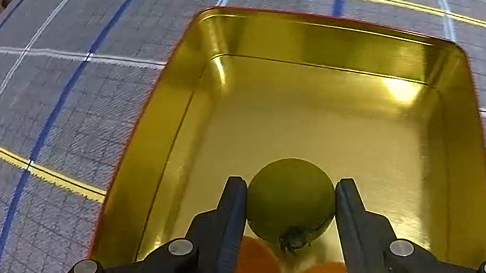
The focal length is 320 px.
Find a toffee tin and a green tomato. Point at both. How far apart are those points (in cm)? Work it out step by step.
Toffee tin: at (330, 58), depth ≈ 21.9 cm
Green tomato: at (291, 200), depth ≈ 10.9 cm
Offset across the image ≈ 7.1 cm
Depth offset = 21.9 − 10.9 = 11.0 cm
Total distance = √(offset across the image² + depth offset²) = √(7.1² + 11.0²) = 13.1 cm
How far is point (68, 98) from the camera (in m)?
0.217
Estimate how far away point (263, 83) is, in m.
0.220
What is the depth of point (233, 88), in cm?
21.8
